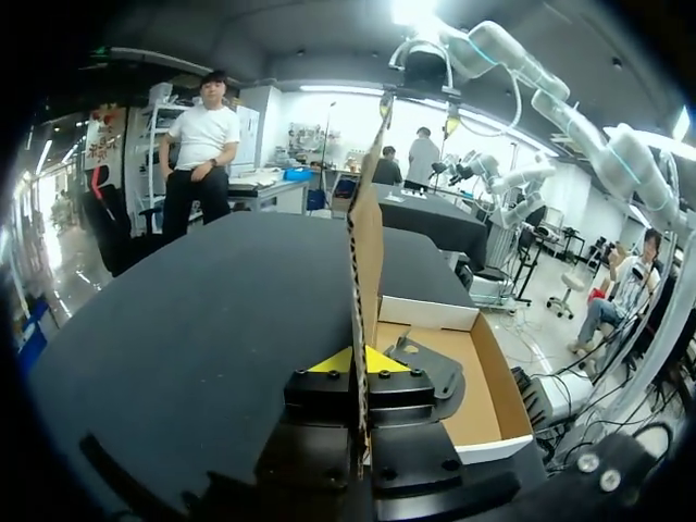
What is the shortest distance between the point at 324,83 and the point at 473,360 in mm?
4869

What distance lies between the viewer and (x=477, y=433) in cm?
15.7

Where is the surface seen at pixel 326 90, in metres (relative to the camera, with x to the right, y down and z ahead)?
(-0.662, -3.719, 3.687)

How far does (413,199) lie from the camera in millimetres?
1438

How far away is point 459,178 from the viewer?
1.31 m

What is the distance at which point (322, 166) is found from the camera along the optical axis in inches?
156.70

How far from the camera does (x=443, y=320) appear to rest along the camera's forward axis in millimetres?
292

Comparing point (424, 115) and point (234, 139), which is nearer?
point (234, 139)

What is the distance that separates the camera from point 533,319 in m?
1.66

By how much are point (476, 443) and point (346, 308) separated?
0.25 meters

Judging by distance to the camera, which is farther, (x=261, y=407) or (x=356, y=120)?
(x=356, y=120)

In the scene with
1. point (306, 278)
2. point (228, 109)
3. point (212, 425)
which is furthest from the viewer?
point (228, 109)

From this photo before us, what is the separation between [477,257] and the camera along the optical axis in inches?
47.83

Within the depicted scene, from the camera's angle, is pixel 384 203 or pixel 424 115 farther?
pixel 424 115

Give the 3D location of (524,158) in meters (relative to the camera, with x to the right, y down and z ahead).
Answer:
(3.550, -2.370, 3.516)

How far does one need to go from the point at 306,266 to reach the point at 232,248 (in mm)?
190

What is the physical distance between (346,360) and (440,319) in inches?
9.15

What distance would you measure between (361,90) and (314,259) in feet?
14.95

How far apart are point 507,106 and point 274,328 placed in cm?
506.8

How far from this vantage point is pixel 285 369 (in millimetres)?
216

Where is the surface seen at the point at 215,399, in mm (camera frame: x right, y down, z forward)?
(-136, 125, 161)

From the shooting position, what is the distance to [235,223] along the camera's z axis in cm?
61.2

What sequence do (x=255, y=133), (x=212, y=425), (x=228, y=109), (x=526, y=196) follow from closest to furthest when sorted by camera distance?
(x=212, y=425)
(x=228, y=109)
(x=526, y=196)
(x=255, y=133)
